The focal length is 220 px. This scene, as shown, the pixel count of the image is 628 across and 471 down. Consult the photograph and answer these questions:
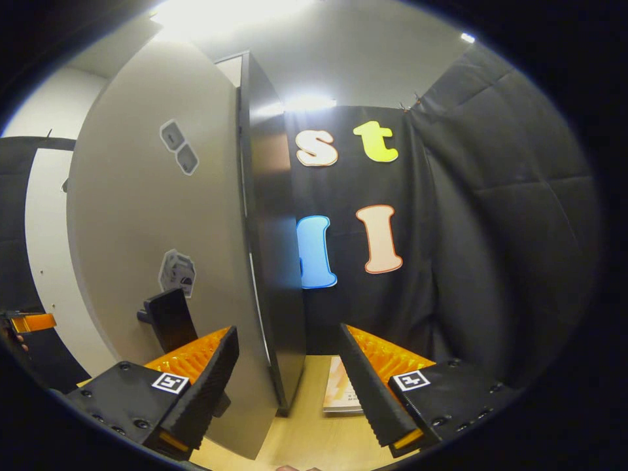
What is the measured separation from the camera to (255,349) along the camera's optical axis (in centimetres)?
28.3

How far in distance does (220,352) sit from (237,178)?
267mm

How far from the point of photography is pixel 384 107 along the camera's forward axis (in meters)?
0.919

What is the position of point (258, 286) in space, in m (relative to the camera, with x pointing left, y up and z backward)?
(0.087, -0.092, -0.311)

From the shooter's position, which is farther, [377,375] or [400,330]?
[400,330]

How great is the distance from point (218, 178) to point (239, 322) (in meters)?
0.219

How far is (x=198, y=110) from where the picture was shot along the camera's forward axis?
0.587 ft

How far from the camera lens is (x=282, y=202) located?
456 mm

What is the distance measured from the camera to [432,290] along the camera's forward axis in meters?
0.793

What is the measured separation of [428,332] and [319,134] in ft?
3.812

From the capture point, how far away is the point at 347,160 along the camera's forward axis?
2.869 ft

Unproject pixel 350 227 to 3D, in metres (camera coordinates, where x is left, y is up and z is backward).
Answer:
(-0.150, 0.035, -0.850)

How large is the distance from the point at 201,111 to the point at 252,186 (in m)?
0.147

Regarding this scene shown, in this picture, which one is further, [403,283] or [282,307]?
[403,283]

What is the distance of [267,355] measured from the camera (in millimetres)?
326

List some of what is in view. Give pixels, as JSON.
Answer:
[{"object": "book", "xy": [339, 396]}]

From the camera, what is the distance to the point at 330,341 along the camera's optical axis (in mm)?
821

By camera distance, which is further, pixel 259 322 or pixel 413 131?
pixel 413 131
